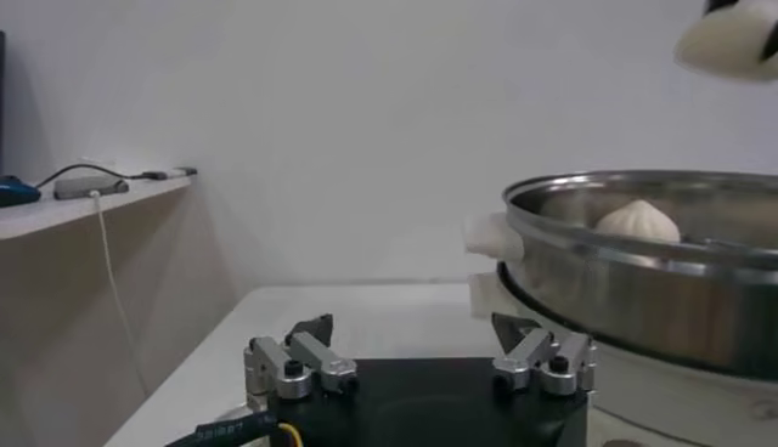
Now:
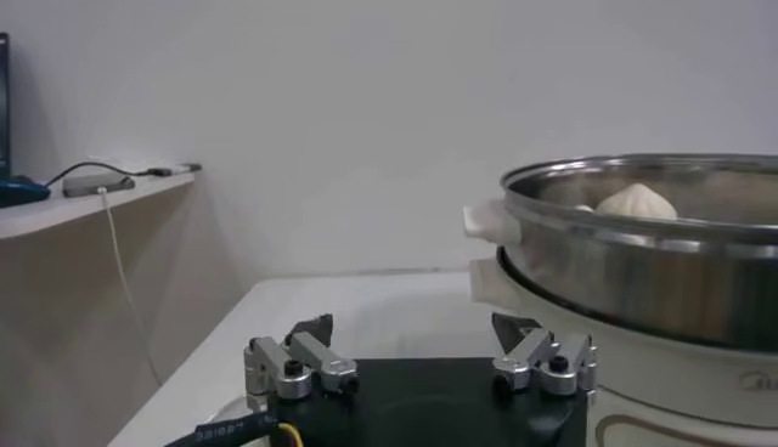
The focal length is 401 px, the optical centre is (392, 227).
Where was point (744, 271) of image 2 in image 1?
[753, 297]
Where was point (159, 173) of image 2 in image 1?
[154, 176]
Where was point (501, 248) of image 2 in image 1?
[502, 264]
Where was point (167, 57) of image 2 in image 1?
[165, 60]
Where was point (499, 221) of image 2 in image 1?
[501, 236]
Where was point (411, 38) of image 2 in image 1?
[412, 47]
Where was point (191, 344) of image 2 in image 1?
[182, 350]
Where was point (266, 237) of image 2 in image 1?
[262, 244]
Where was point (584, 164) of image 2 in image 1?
[586, 179]
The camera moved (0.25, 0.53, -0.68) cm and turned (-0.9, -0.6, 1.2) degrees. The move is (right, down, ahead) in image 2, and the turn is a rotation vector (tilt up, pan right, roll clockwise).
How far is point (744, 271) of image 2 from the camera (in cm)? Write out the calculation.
In image 1: (753, 297)
Lens distortion: small
With the camera's turn undone = (753, 297) rotated by (0.9, 0.6, -1.2) degrees = (761, 284)
Shift in x = 761 − 744 = 17 px
Pixels from centre = 761 − 392 = 369 px
Depth = (focal length × move right − pixels from centre × move ahead) ÷ shift = (401 × 0.25 − 369 × (-0.68)) ÷ 17 = (100.25 − (-250.92)) ÷ 17 = 351.17 ÷ 17 = 20.7 cm
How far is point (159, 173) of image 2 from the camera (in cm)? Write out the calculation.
In image 1: (154, 176)
Lens distortion: small
With the camera's turn undone = (154, 176) rotated by (0.9, 0.6, -1.2) degrees = (158, 175)
Shift in y = 175 − 173 = 2 px, too small to triangulate
Depth ≈ 65.1 cm
